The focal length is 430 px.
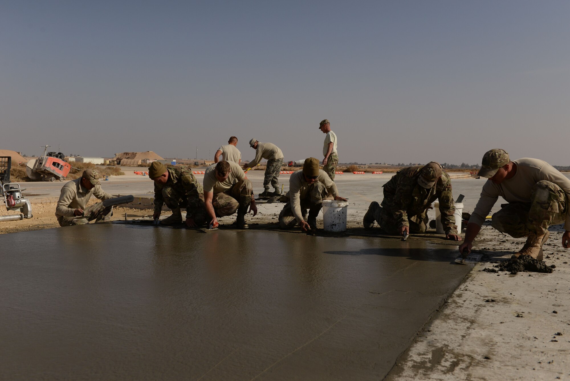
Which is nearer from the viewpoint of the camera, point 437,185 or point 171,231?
point 437,185

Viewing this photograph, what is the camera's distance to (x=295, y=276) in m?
3.66

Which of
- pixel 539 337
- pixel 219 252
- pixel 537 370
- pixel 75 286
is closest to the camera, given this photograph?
pixel 537 370

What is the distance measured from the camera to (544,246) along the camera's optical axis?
4.88 m

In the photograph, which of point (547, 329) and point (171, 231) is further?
point (171, 231)

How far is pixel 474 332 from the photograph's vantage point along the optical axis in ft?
7.88

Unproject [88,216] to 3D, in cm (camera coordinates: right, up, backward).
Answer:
(-324, -42, -709)

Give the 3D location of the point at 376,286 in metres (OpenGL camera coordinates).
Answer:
(0.70, -0.74, -3.32)

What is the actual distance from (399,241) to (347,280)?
1982 millimetres

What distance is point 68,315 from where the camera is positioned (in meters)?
2.71

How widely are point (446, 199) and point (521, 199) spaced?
1.11 m

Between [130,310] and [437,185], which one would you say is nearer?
[130,310]

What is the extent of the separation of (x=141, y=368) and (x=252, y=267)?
202 cm

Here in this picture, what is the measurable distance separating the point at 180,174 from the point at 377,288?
428 centimetres

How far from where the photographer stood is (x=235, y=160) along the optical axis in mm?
10156

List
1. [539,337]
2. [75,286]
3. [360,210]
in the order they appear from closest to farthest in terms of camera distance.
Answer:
[539,337], [75,286], [360,210]

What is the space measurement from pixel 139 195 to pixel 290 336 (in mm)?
10764

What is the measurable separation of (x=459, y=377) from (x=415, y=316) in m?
0.75

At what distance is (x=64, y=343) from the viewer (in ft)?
7.50

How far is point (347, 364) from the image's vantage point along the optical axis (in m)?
2.05

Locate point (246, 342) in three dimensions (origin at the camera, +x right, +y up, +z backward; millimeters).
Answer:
(-206, -808, -2285)

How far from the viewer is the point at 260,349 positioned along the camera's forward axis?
2.20 m

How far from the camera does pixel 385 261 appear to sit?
4.20 m
